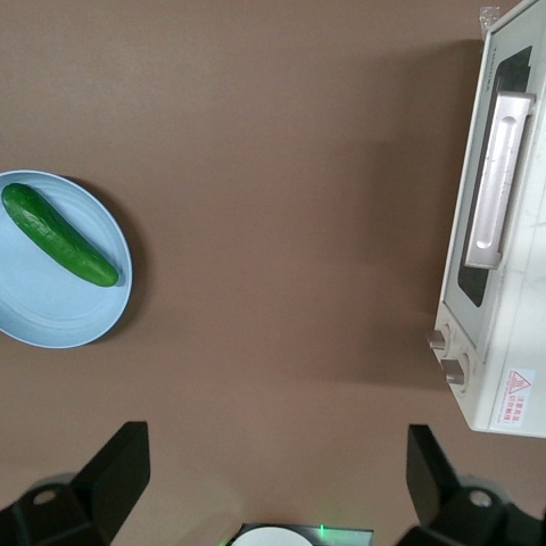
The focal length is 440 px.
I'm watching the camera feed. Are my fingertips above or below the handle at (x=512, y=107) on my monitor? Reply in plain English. In the image, the fingertips are below the handle at (x=512, y=107).
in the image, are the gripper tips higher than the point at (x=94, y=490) Yes.
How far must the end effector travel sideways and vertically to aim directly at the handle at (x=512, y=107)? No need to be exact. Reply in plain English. 0.15m to the right and 0.15m up in the gripper frame.
